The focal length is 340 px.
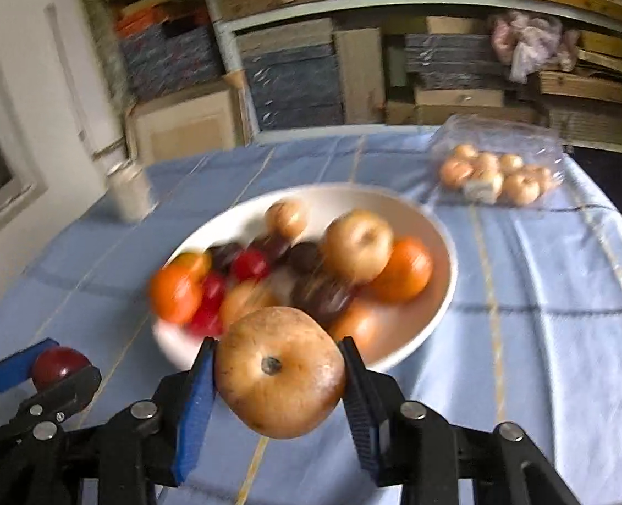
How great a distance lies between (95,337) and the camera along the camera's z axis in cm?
29.0

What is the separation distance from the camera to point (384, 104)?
4.102 ft

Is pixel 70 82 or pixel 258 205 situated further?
pixel 70 82

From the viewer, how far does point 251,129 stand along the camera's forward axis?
1.373 metres

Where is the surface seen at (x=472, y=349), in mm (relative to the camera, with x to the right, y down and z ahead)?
(120, 70, 221)

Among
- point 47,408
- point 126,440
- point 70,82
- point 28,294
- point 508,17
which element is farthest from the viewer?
point 70,82

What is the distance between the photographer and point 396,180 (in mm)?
440

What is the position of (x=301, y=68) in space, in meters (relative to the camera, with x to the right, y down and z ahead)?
(-0.022, -0.738, 1.215)

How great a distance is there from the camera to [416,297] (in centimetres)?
25.0

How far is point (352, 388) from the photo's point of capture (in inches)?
3.77

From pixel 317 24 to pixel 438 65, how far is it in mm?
483

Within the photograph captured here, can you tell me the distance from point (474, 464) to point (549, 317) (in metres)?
0.223

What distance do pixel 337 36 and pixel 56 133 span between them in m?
1.256

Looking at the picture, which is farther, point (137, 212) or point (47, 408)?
point (137, 212)

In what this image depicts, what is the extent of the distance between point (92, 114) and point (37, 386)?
1607 mm

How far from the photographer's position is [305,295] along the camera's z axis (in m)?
0.215

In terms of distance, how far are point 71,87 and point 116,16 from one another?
491 mm

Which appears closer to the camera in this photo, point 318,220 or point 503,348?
point 503,348

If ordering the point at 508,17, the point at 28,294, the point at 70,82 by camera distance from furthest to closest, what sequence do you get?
the point at 70,82 > the point at 508,17 > the point at 28,294

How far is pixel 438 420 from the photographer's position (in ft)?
0.236

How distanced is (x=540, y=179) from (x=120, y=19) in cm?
187.8

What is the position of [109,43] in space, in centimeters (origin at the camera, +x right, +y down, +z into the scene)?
(-97.9, -107.8, 123.8)

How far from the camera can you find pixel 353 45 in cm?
112.3
